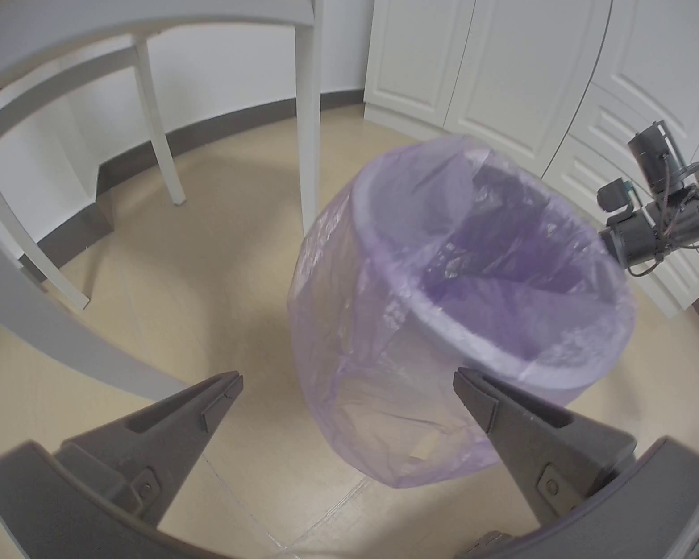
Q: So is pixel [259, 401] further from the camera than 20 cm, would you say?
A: yes
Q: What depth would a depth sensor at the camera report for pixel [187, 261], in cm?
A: 38.4 cm
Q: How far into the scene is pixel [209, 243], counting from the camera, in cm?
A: 41.6 cm
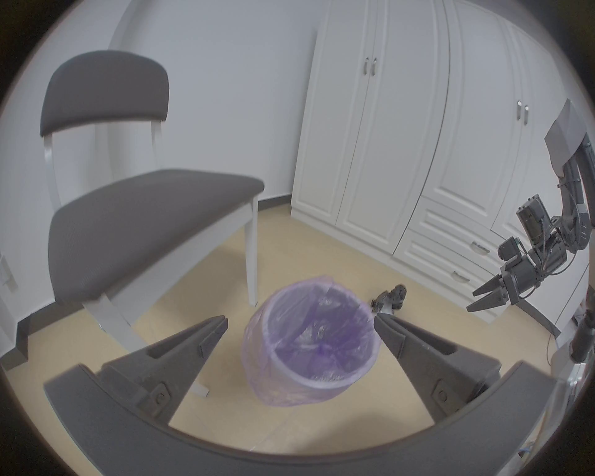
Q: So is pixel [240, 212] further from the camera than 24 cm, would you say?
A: yes
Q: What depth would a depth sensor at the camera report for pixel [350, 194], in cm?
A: 89.8 cm
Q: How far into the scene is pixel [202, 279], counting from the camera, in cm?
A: 61.1 cm
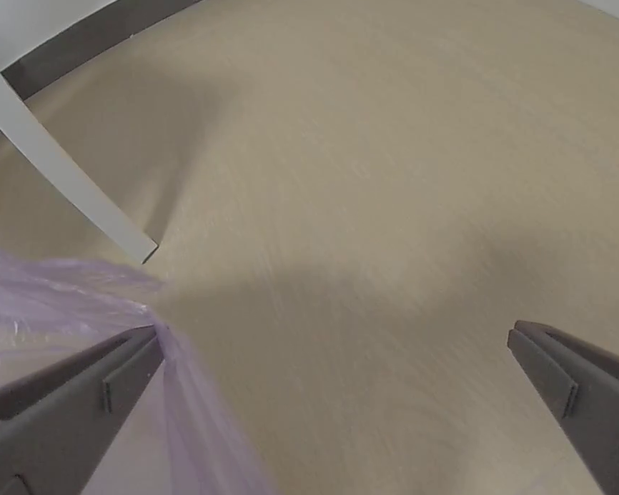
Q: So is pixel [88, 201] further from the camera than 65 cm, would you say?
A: no
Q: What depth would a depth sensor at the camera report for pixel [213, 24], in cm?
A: 64.3 cm
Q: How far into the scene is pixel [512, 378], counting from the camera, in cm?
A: 23.9 cm
